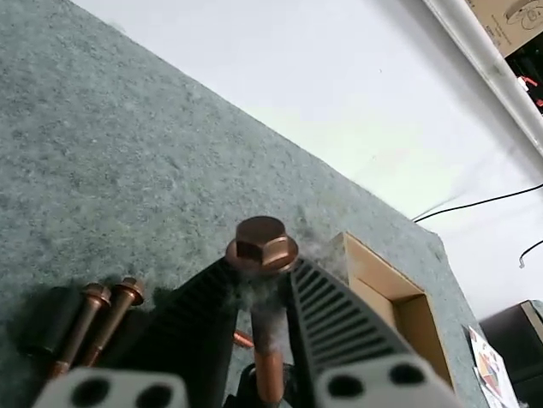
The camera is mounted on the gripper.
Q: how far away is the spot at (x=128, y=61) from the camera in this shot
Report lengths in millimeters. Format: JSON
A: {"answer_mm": 375}
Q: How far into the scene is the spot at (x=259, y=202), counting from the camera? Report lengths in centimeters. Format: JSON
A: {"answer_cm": 39.2}
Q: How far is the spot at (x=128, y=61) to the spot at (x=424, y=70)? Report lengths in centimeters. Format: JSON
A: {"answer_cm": 37.0}
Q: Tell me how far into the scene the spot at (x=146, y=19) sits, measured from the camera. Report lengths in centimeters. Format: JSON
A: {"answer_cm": 40.2}
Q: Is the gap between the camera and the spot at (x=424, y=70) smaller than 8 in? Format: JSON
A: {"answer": false}
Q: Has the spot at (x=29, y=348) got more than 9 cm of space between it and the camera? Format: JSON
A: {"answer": true}
